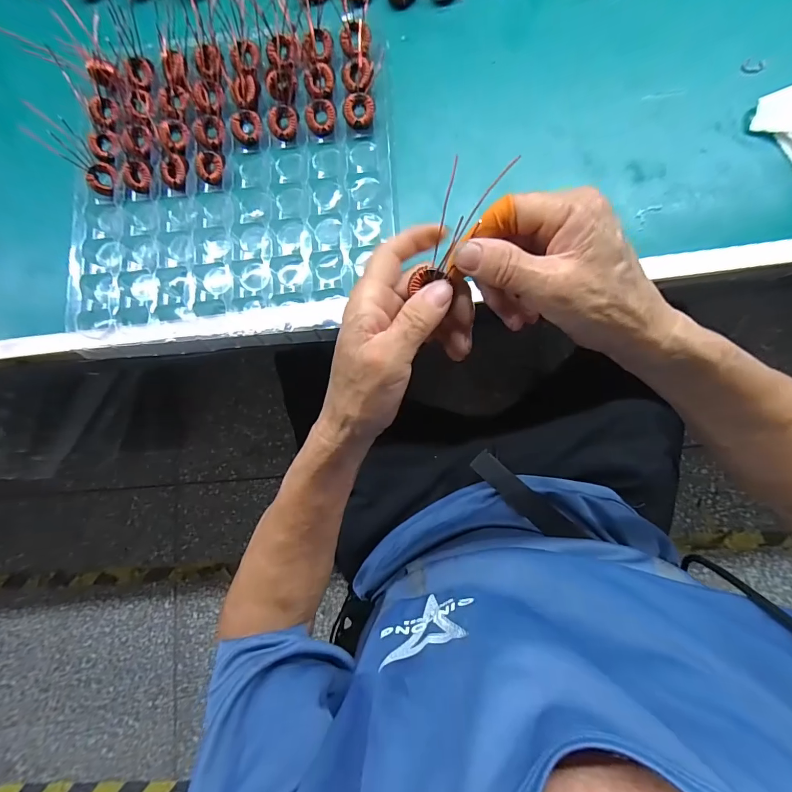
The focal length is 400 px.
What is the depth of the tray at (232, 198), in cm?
36.1
